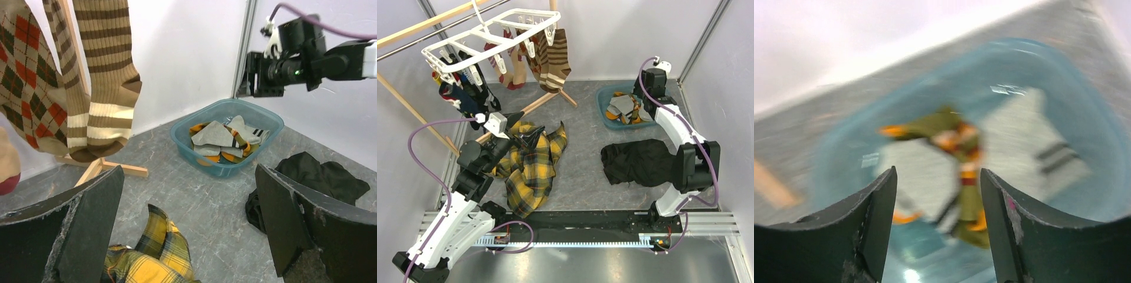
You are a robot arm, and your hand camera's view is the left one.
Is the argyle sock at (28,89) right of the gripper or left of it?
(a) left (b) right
a
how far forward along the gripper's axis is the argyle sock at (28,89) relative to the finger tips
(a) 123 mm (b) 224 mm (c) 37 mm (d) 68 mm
b
